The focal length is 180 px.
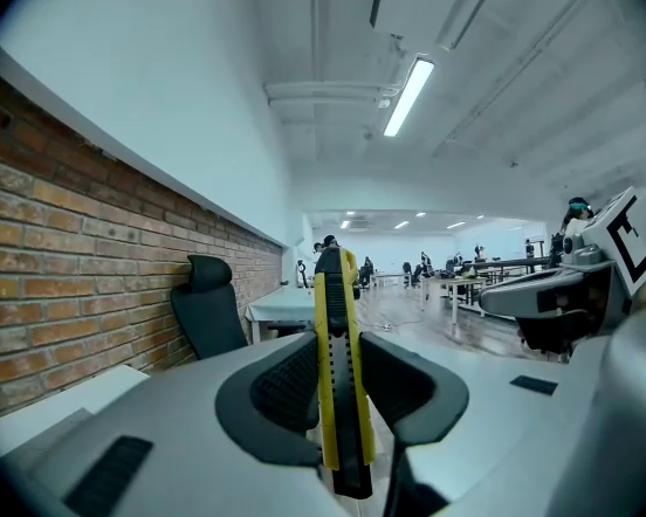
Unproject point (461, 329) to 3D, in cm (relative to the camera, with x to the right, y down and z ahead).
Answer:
(211.4, 113.3, 218.8)

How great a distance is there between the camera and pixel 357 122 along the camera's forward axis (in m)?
1.988

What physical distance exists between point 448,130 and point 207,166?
343.4 cm

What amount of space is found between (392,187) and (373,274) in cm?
257.2

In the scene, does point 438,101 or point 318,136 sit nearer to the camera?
point 438,101

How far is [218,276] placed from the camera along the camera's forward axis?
86.8 cm

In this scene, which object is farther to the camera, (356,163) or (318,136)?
(356,163)

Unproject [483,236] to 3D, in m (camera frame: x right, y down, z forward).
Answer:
(4.793, -0.593, 4.075)

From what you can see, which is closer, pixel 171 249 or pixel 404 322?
pixel 171 249

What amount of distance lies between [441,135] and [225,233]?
352.2cm

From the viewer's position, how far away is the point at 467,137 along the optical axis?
217.7cm

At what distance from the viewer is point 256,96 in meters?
1.104

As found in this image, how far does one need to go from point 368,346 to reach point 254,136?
1.642 m

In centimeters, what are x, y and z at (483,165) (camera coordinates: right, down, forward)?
(374.5, -215.5, 286.8)

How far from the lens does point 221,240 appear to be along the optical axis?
3.661 feet

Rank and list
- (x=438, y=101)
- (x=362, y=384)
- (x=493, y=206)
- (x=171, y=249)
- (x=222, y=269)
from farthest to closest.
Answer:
(x=493, y=206) > (x=438, y=101) > (x=222, y=269) > (x=171, y=249) > (x=362, y=384)

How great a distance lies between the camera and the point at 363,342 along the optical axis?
95 millimetres

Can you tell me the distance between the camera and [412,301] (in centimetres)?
424.6

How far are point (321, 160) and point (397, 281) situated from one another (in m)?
3.905

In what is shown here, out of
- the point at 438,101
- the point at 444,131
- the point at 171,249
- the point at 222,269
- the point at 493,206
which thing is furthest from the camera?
the point at 493,206

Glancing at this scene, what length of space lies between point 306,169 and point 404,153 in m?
1.960

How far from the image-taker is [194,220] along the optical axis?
2.723 ft

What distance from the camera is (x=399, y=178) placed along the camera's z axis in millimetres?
2951
